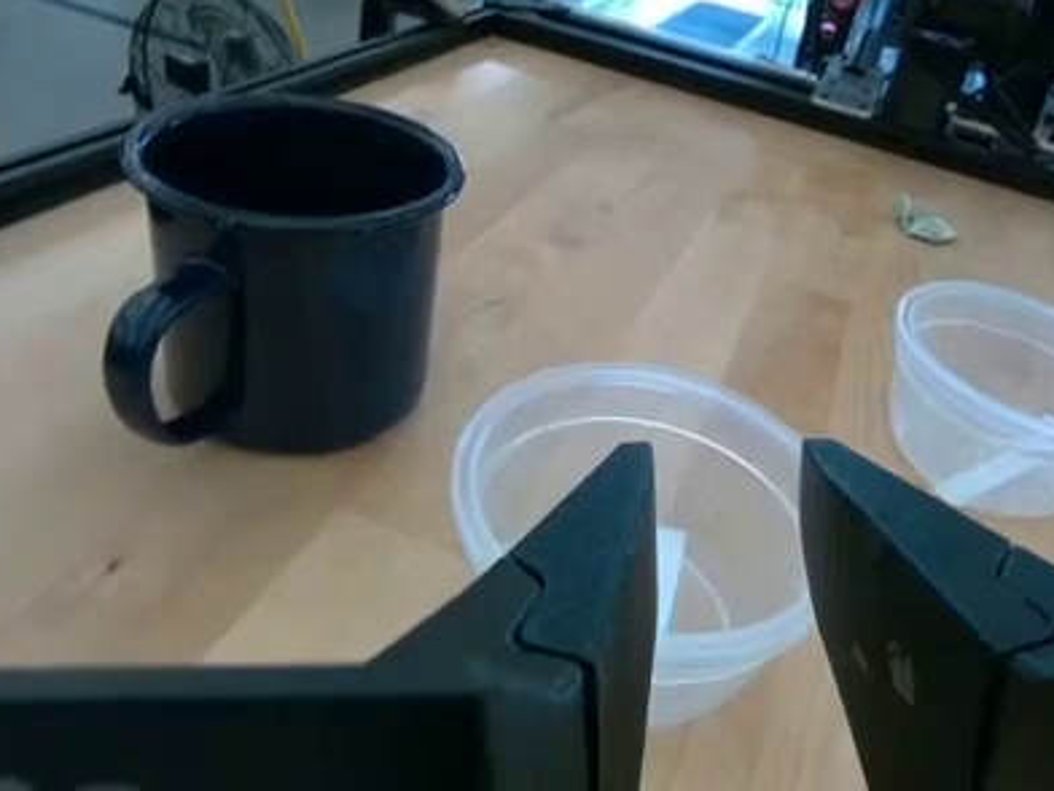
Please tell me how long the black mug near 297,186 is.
About 12.7 cm
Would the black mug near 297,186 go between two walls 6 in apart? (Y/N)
Y
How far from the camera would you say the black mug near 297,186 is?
About 32.5 cm
